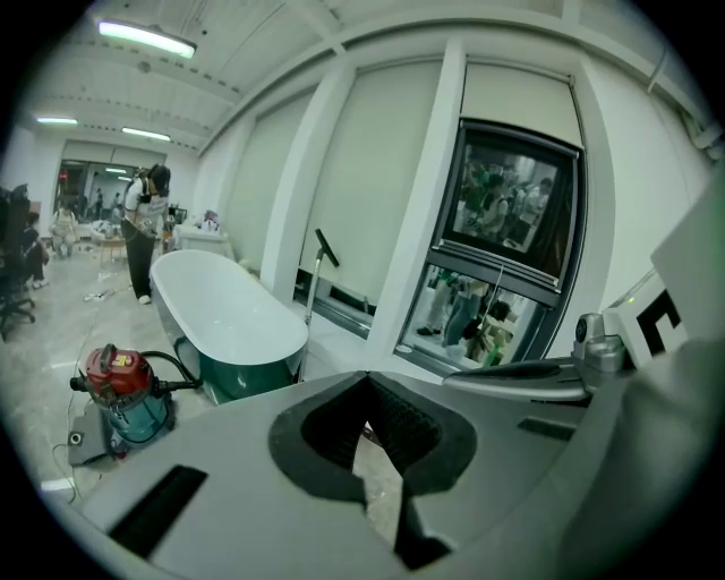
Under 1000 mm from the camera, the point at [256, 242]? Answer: No.
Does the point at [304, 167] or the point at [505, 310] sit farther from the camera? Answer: The point at [304, 167].
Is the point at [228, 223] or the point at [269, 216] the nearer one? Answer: The point at [269, 216].
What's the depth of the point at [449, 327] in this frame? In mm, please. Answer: 979 mm.
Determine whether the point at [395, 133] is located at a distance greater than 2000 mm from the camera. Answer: No.
